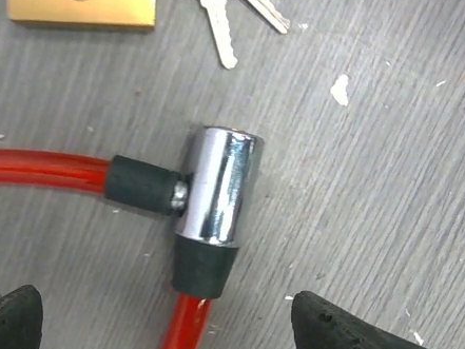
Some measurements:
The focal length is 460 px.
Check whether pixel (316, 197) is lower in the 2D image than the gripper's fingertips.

no

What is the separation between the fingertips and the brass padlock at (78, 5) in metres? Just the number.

0.102

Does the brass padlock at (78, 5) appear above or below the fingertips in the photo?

above

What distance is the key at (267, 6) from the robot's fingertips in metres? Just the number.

0.110

